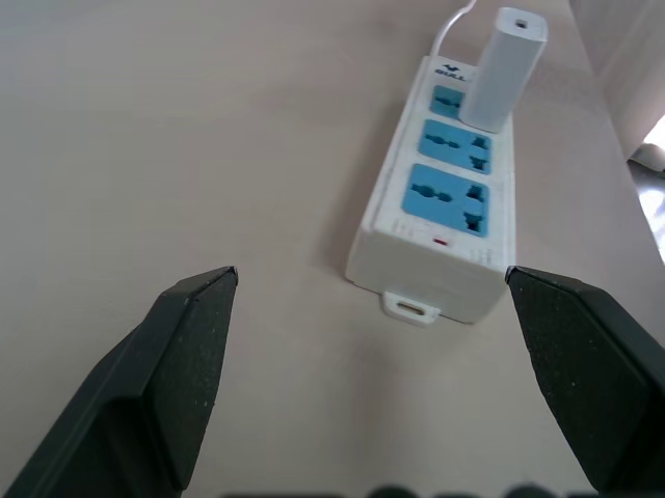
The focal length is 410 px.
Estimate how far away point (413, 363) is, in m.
0.159
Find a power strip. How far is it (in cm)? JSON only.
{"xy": [432, 248], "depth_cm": 14.5}
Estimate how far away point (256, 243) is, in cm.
18.5
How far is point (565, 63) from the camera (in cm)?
36.3
